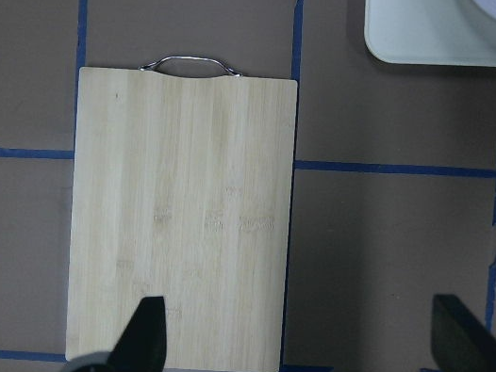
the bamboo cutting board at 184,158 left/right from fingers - 10.1cm to the left
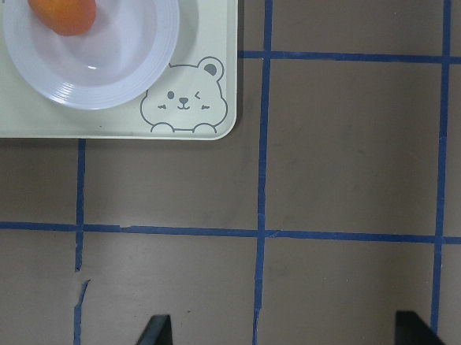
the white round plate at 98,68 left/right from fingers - 21.8cm to the left
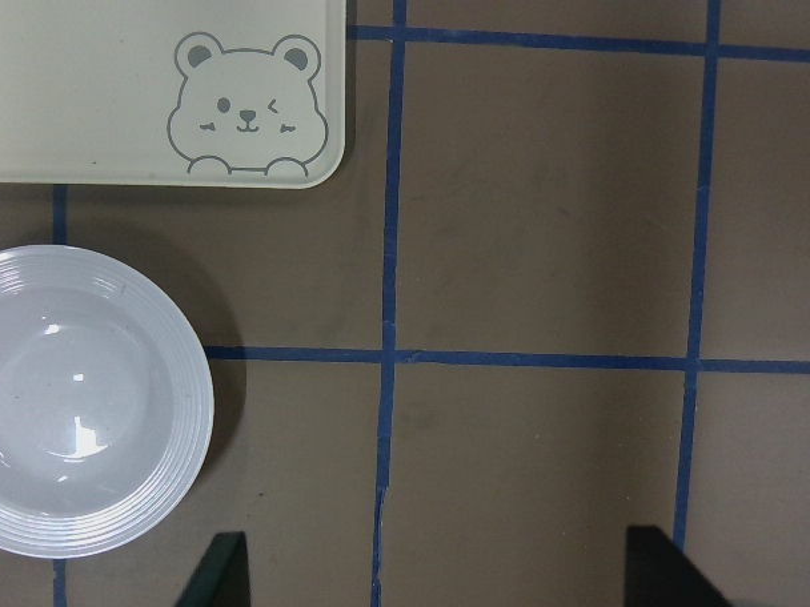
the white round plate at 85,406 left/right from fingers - 23.8cm to the left
